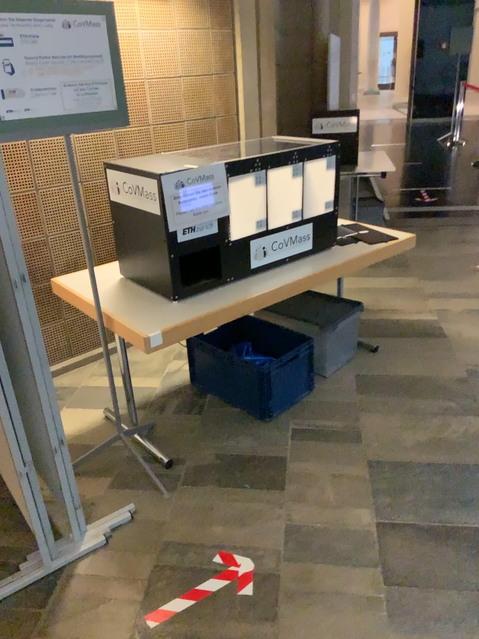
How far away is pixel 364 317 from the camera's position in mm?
3648

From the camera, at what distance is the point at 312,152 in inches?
95.5

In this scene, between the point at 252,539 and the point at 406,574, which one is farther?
the point at 252,539

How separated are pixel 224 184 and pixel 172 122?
130 centimetres

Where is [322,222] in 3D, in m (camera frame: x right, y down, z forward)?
(0.41, -0.44, 2.60)

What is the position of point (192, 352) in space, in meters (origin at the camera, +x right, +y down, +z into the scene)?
(-0.25, 0.21, 2.87)

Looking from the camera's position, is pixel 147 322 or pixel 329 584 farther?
pixel 147 322

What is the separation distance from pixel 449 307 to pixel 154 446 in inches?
91.3

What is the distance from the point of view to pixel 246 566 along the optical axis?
6.00 ft

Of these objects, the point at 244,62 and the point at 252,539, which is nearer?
the point at 252,539

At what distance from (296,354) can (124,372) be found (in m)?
0.86

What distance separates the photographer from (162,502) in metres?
2.14

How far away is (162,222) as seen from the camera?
203 cm

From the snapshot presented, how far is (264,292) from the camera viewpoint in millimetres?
2250

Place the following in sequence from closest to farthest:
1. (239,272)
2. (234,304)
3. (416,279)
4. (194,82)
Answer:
(234,304)
(239,272)
(194,82)
(416,279)

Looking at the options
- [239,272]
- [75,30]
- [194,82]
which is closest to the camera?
[75,30]

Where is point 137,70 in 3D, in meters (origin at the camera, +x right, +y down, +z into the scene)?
(-0.56, -1.35, 2.94)

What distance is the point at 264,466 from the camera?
231cm

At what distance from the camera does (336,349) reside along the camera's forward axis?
2.98 m

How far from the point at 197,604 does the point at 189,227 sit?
133 cm

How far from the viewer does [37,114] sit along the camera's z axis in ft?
5.64

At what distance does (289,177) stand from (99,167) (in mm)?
1171

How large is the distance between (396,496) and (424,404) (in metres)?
0.69
